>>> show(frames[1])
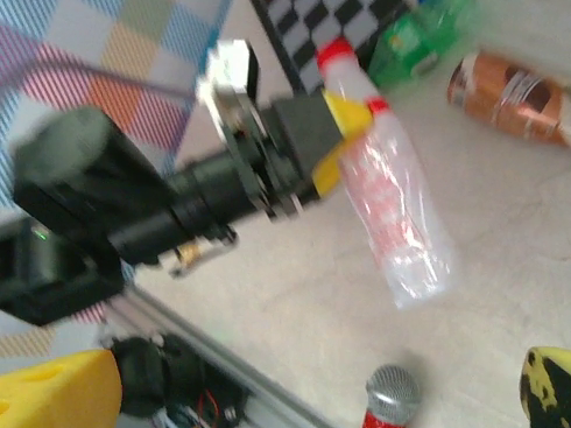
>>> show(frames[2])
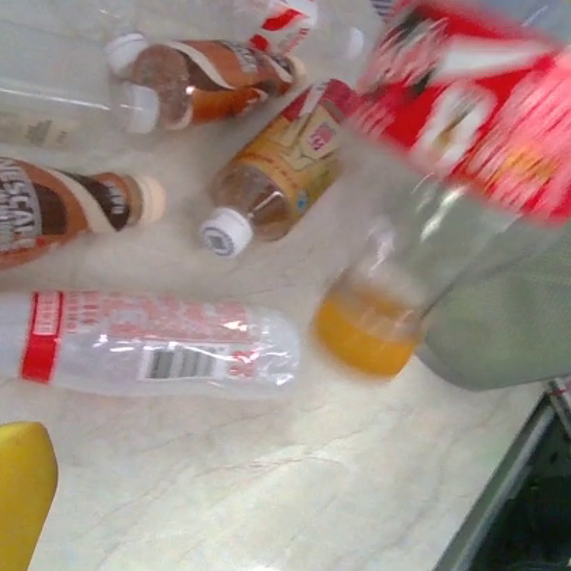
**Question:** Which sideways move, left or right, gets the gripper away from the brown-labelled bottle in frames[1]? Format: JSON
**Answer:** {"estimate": "left"}

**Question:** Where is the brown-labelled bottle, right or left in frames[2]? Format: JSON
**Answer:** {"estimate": "left"}

